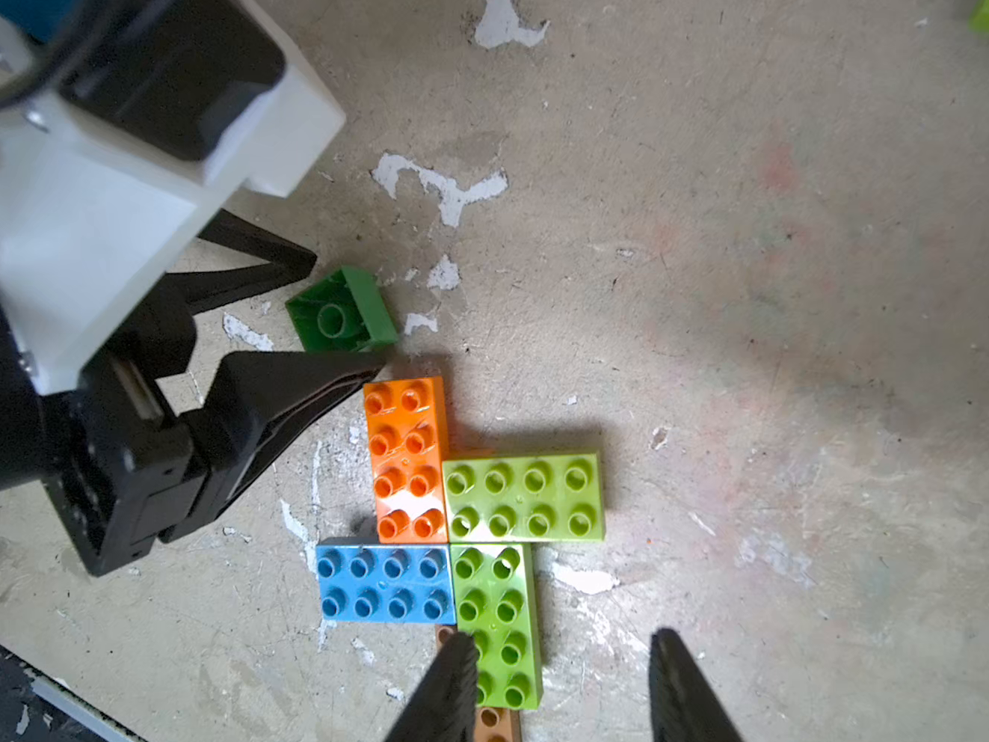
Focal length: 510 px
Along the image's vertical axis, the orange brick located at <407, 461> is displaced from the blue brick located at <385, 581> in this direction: up.
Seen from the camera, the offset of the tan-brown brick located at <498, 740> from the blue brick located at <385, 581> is 4.8 centimeters to the right, 6.3 centimeters down and 0.0 centimeters forward.
